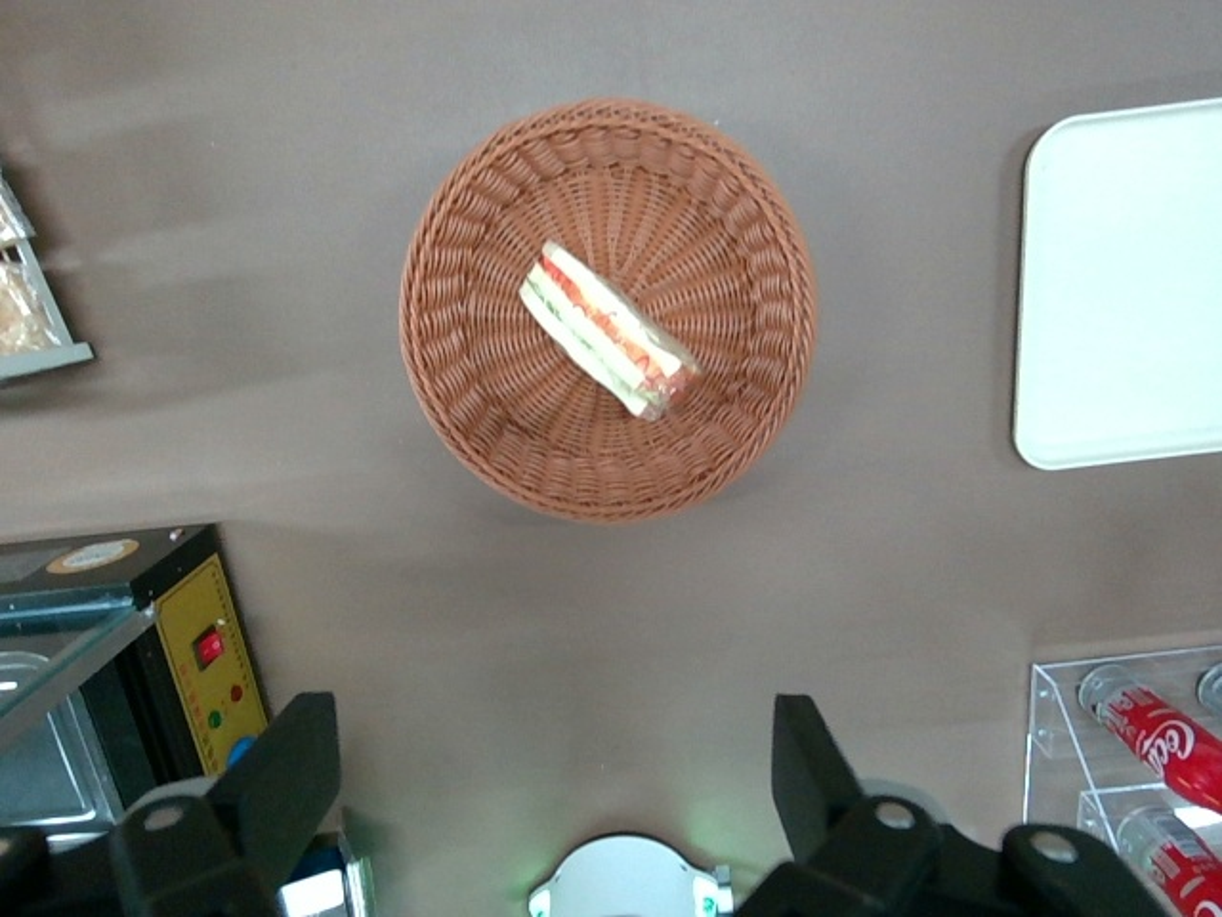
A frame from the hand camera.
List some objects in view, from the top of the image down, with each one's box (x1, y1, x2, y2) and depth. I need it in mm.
1. brown wicker basket: [401, 99, 815, 522]; 536 mm
2. white tray: [1014, 99, 1222, 470]; 579 mm
3. wrapped sandwich: [519, 241, 701, 420]; 486 mm
4. wrapped sandwich: [0, 262, 61, 355]; 550 mm
5. red cola bottle: [1079, 665, 1222, 814]; 562 mm
6. red cola bottle: [1117, 806, 1222, 917]; 609 mm

